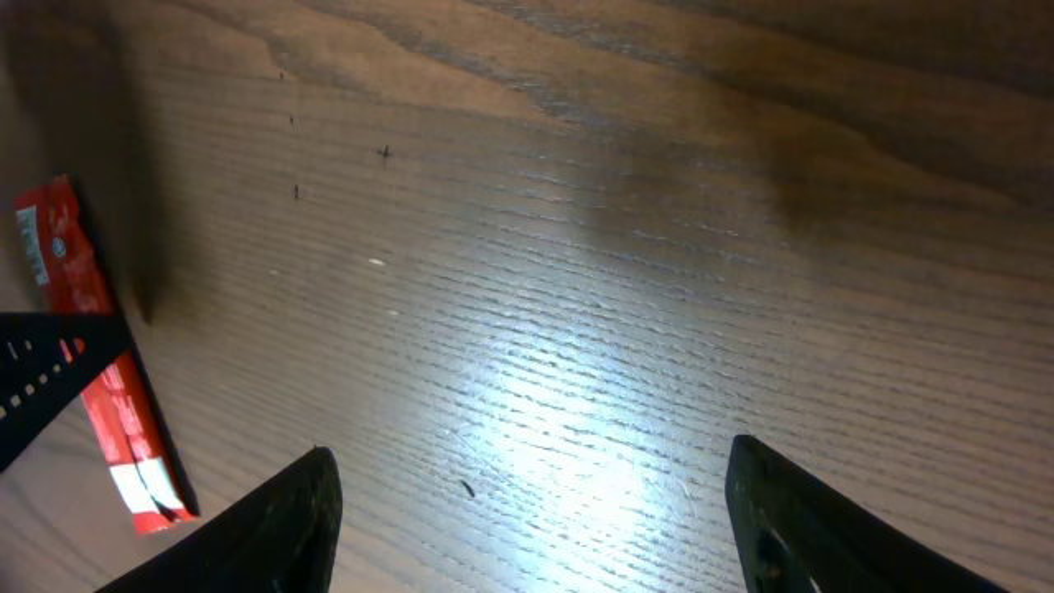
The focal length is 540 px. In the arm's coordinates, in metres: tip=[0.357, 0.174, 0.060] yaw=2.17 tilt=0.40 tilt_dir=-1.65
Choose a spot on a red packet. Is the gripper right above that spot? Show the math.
Red packet: pixel (60, 252)
Going straight down, the gripper lands at: (596, 371)
Offset right in the picture ≈ -0.224 m
Offset up in the picture ≈ 0.027 m
Picture right, in the arm's axes = (cos(yaw), sin(yaw)) = (cos(2.17), sin(2.17)) = (-0.564, 0.826)
Picture up, in the arm's axes = (-sin(yaw), cos(yaw)) = (-0.826, -0.564)
Move = offset right × picture right + offset up × picture up = -0.224 × (-0.564, 0.826) + 0.027 × (-0.826, -0.564) = (0.104, -0.200) m
Target = tip + move = (0.357, 0.174) + (0.104, -0.200) = (0.461, -0.026) m
Length of the move = √(0.104² + (-0.200)²) = 0.225 m
Lined up (within 0.02 m)? 0.225 ≥ 0.02, so no
